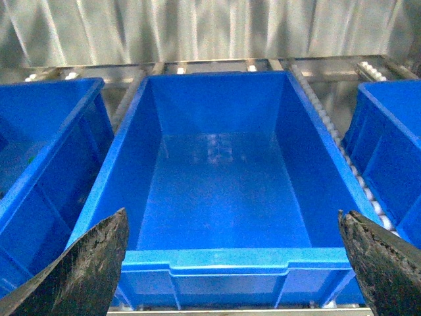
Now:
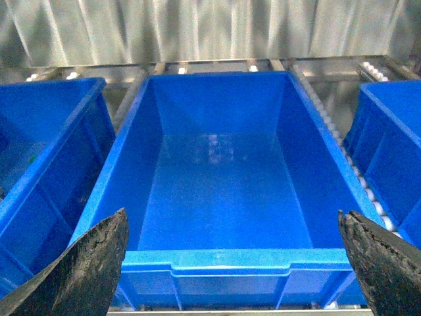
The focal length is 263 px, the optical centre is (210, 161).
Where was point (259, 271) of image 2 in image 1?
[257, 270]
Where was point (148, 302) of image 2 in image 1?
[147, 302]
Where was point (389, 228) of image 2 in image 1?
[388, 227]
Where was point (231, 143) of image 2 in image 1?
[230, 142]
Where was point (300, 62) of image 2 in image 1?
[299, 62]
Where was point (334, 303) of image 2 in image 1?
[332, 302]
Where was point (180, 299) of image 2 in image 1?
[179, 298]
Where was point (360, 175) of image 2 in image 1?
[358, 175]
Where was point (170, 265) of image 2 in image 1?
[168, 265]
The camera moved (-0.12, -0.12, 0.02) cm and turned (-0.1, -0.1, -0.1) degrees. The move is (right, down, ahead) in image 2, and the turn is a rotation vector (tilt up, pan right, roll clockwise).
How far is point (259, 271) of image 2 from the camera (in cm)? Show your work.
Match in image 1: (257, 270)
Lens distortion: small
Without the rotation = (257, 270) rotated by (0.1, 0.1, 0.1) degrees = (257, 270)
Shift in x = 257 - 259 = -2 px, too small to triangulate
Depth ≈ 27.0 cm
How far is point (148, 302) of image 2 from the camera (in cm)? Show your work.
Match in image 1: (147, 302)
Lens distortion: small
Without the rotation = (147, 302) rotated by (0.1, 0.1, 0.1) degrees = (147, 301)
Shift in x = 147 - 148 = -1 px, too small to triangulate
Depth ≈ 37.3 cm
